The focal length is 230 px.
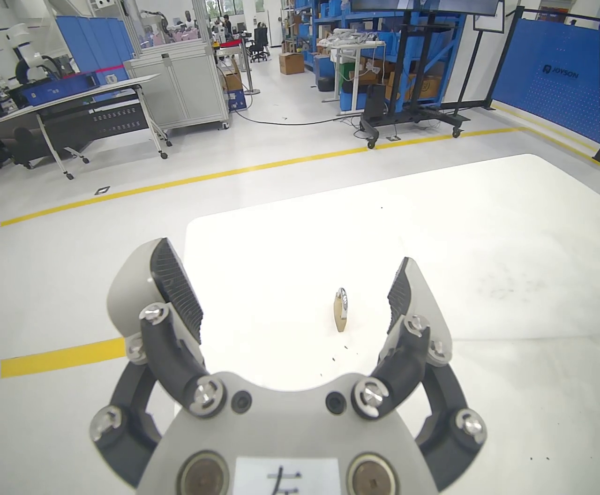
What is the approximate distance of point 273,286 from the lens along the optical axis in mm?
369

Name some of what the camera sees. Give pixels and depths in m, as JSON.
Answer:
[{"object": "silvery curved shackle", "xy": [341, 311], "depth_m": 0.284}]

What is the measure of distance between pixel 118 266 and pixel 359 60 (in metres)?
3.309

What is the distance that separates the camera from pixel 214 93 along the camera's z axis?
106.42 inches

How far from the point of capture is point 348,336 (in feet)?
1.014

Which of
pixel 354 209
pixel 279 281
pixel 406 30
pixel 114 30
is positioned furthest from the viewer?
pixel 114 30

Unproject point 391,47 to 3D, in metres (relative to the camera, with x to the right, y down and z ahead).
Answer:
(1.199, -2.398, 2.534)

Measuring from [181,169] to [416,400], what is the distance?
97.98 inches

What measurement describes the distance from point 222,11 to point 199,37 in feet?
17.849

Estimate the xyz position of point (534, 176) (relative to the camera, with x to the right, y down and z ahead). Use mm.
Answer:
(617, -179, 523)

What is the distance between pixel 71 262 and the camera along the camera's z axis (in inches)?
57.00

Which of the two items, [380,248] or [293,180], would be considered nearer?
[380,248]

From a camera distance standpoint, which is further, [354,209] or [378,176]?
[378,176]

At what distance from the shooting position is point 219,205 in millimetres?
1771

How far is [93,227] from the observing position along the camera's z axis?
1685 millimetres

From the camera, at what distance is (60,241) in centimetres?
161.1

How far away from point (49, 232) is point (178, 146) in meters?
1.530

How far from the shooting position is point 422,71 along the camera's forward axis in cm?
214.1
